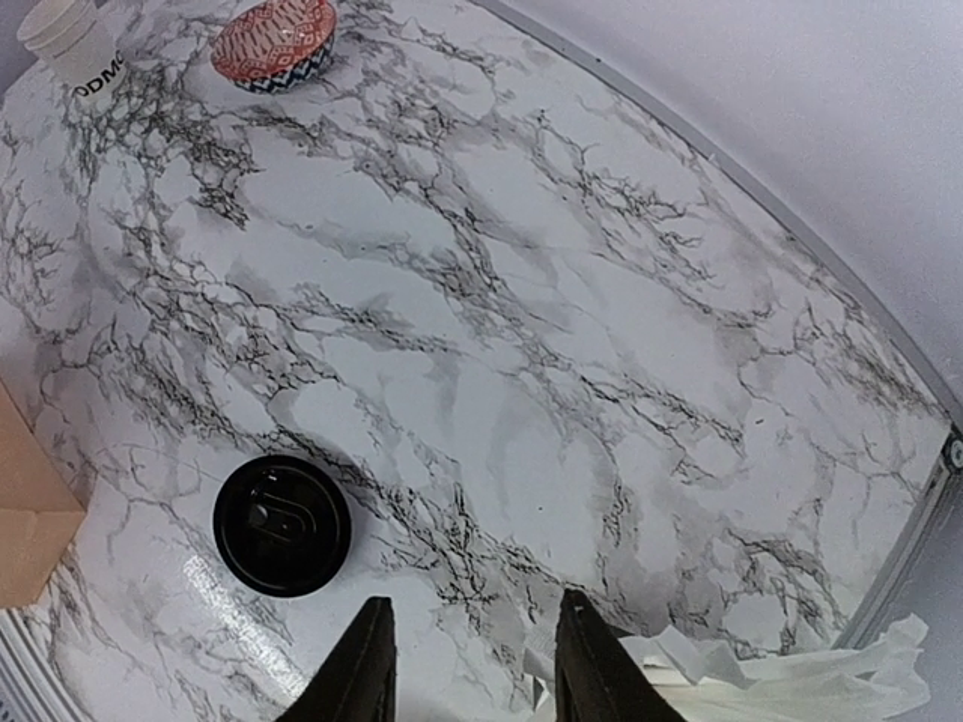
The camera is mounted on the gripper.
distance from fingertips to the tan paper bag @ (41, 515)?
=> 34.8 centimeters.
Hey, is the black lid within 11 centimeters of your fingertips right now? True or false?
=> False.
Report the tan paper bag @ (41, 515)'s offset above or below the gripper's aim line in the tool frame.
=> Down 12.6 centimeters.
